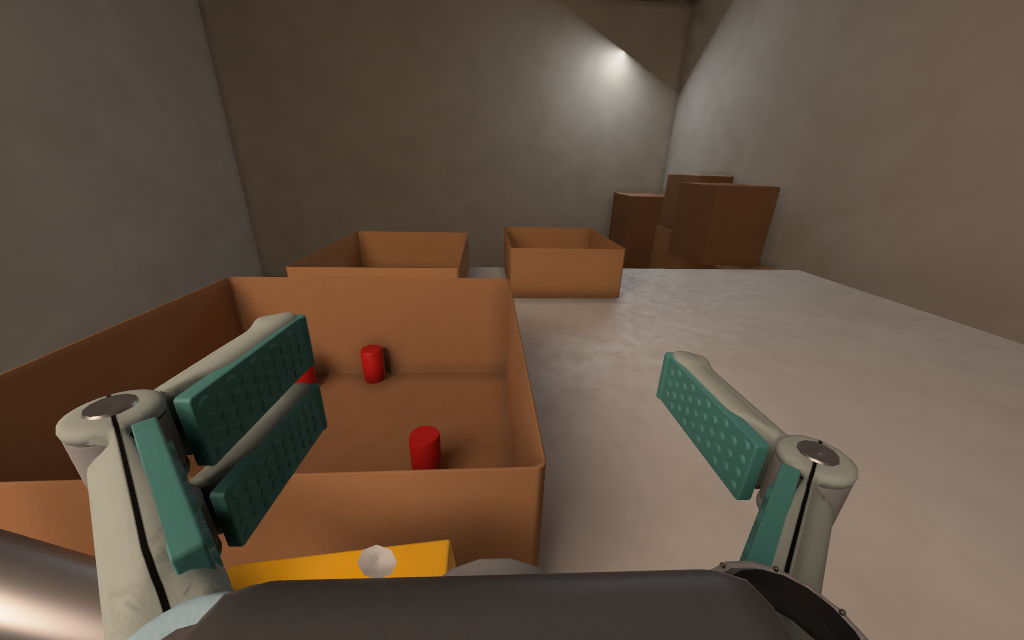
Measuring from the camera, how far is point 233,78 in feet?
10.983

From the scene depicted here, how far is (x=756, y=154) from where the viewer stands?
8.476 ft

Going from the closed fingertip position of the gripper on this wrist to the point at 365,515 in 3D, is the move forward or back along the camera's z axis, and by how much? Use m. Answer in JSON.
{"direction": "forward", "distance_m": 0.157}

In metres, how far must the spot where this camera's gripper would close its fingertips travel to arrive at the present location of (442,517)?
0.220

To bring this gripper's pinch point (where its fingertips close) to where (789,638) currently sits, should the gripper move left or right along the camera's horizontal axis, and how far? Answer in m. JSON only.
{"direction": "right", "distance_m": 0.020}

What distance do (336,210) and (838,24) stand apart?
13.254 feet

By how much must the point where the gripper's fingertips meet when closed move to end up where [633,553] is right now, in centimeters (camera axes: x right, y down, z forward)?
(15.5, 26.6, 32.0)

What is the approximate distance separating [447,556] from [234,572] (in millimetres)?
123

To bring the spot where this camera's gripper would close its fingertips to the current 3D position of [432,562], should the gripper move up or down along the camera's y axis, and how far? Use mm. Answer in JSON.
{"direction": "down", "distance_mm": 118}

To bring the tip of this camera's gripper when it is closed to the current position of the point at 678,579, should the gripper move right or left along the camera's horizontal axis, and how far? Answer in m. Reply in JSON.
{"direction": "right", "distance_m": 0.016}

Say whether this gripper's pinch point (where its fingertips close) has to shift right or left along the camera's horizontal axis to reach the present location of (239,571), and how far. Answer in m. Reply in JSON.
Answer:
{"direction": "left", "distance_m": 0.150}

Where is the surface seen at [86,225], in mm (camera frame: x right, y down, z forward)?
(-2591, -575, 2255)

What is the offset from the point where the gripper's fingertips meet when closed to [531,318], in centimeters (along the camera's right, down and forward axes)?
(6.7, -2.3, 101.5)

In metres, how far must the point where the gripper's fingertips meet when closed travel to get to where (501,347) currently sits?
0.688

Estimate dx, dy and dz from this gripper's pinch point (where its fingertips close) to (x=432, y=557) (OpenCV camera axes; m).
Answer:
(-0.039, 0.117, 0.080)

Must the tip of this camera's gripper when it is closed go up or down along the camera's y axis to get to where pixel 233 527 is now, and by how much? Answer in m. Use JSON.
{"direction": "down", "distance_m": 0.031}

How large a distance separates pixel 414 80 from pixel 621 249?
126.26 inches

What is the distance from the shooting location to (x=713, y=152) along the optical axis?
307.2cm

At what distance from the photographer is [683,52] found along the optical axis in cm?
349.5

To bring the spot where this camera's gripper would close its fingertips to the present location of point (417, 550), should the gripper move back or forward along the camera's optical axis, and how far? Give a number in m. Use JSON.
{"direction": "forward", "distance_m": 0.085}
